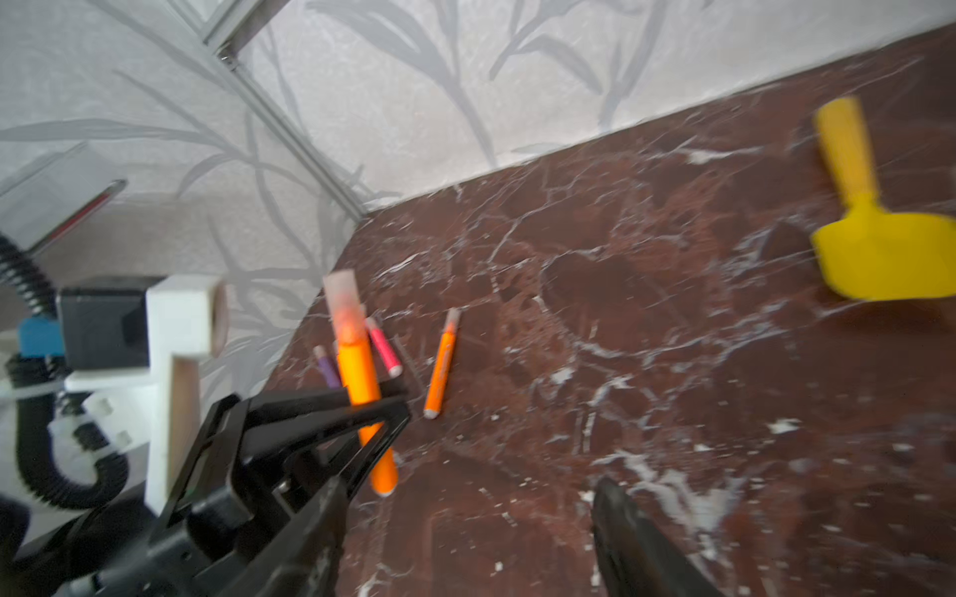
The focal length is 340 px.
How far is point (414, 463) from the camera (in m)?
0.357
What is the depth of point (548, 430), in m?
0.305
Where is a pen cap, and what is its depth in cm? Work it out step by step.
Position in the image: (346, 312)
Opposite edges: (336, 271), (354, 342)
Size in the image = √((354 - 336)² + (342 - 271)²) = 73 px
True size ≈ 3.6 cm
Depth = focal length · true size / size in the image = 340 · 3.6 / 73 = 16.8 cm
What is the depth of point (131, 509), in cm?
15.6
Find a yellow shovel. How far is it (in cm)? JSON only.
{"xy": [858, 257], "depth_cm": 24.7}
